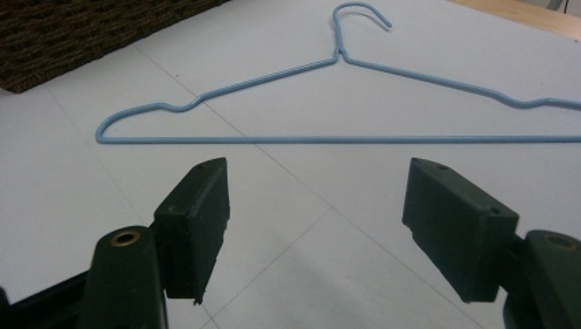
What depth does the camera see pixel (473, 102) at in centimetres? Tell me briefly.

That's 24 centimetres.

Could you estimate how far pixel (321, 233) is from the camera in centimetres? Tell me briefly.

Roughly 18 centimetres from the viewpoint.

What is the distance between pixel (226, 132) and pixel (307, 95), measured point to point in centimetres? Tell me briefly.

It comes to 8 centimetres.

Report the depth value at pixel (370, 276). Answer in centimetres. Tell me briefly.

Roughly 16 centimetres from the viewpoint.

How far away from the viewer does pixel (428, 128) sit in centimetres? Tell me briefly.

It's roughly 23 centimetres from the lens.

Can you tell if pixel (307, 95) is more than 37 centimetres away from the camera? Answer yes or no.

no

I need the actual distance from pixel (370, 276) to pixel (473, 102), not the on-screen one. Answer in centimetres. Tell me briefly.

About 17 centimetres, straight-line.

